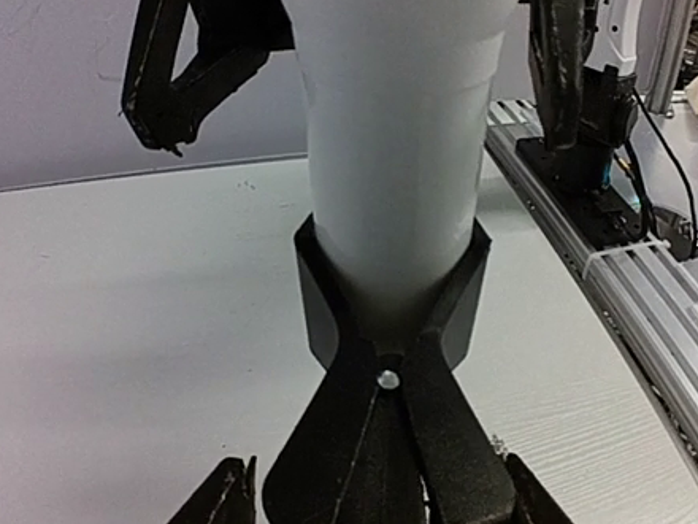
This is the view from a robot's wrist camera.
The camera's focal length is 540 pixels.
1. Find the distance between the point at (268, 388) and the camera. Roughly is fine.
389 millimetres.
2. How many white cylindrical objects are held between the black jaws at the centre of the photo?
One
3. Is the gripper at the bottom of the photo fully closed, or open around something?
Open around something
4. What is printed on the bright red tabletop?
The tabletop isn't red but whitish, and no print is plain to see on it.
